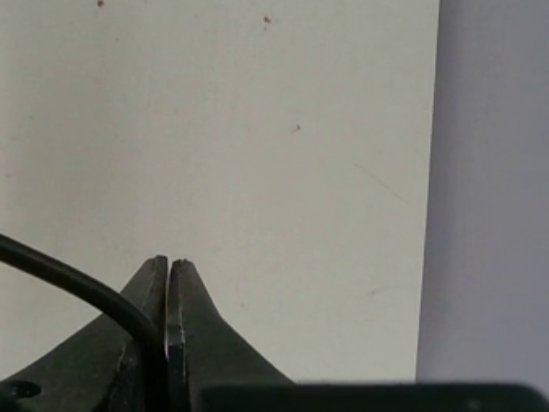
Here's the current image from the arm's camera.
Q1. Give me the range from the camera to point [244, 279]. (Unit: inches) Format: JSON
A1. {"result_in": 20.2}

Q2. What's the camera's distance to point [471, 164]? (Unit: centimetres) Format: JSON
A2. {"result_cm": 62.2}

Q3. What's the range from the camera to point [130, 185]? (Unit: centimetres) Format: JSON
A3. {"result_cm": 44.8}

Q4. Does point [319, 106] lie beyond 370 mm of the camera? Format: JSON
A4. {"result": true}

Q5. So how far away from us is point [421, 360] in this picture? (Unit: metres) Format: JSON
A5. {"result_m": 0.654}

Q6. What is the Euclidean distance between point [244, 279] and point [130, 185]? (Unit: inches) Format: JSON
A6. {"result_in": 5.0}

